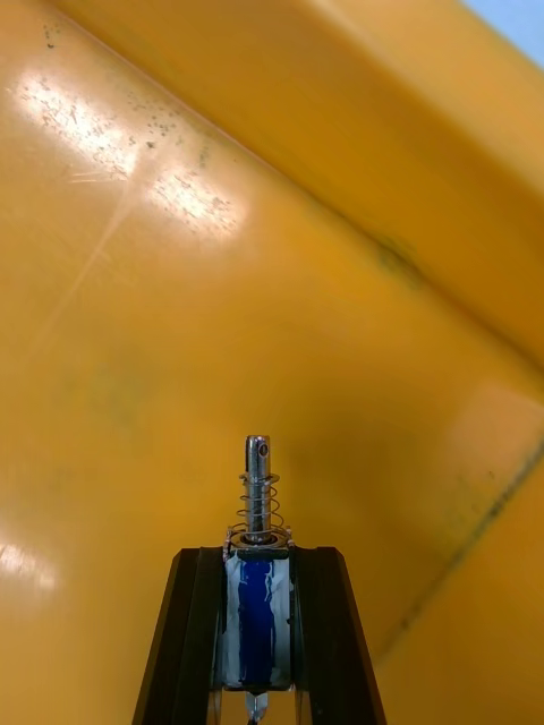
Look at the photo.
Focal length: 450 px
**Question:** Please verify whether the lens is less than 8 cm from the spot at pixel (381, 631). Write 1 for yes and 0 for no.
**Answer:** 0

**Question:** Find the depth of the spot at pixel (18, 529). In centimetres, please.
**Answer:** ~14.0 cm

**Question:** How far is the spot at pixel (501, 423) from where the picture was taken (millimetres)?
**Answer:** ~145 mm

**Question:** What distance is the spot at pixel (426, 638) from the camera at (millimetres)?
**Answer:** ~148 mm

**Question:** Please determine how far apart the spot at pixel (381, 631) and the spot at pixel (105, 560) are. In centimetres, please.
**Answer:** ~9.6 cm

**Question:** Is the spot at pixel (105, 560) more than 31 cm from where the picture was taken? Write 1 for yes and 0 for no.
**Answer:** 0

